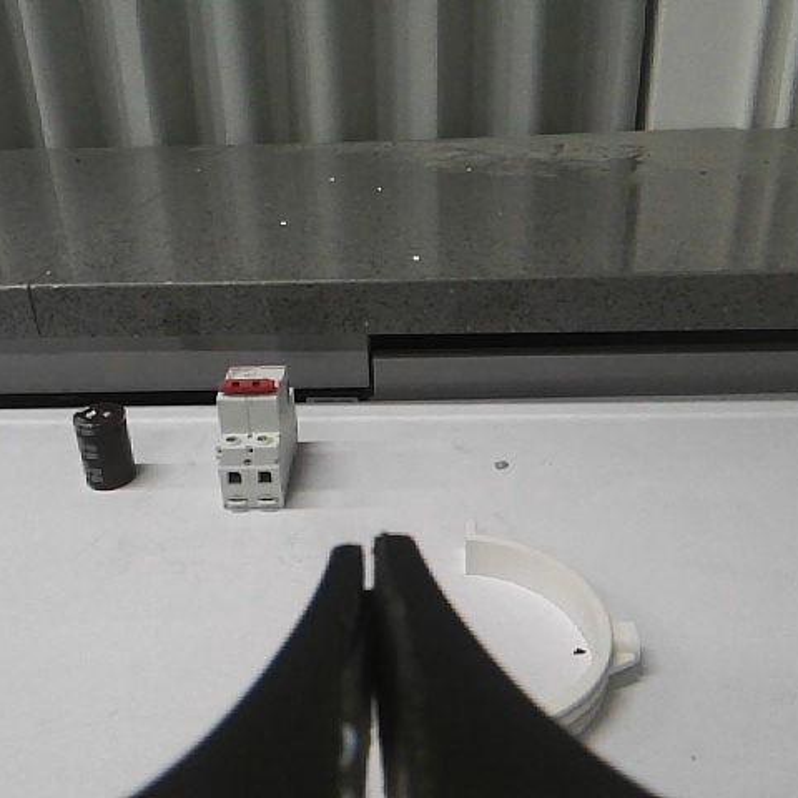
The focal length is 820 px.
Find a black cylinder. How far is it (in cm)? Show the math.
Position in the image: (102, 448)
Edges: (96, 404), (112, 488)
Apparent span = sqrt((112 - 96)**2 + (488 - 404)**2) = 86 px
Actual span ~ 5.3 cm
Distance from the camera = focal length * actual span / apparent span = 820 * 5.3 / 86 = 50.5 cm
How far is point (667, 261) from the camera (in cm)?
56.8
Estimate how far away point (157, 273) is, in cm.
57.6
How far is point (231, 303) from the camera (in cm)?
55.8
